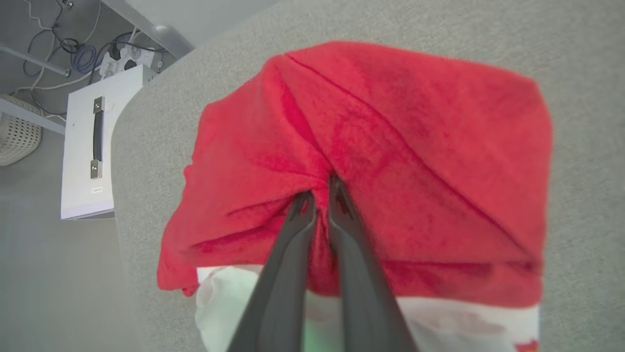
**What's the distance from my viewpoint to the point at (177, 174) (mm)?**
239 mm

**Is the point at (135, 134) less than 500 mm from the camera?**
yes

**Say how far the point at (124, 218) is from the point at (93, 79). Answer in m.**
0.899 m

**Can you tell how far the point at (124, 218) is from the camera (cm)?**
26.4 cm

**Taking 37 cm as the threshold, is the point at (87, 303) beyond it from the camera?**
yes

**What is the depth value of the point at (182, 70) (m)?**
0.277 m

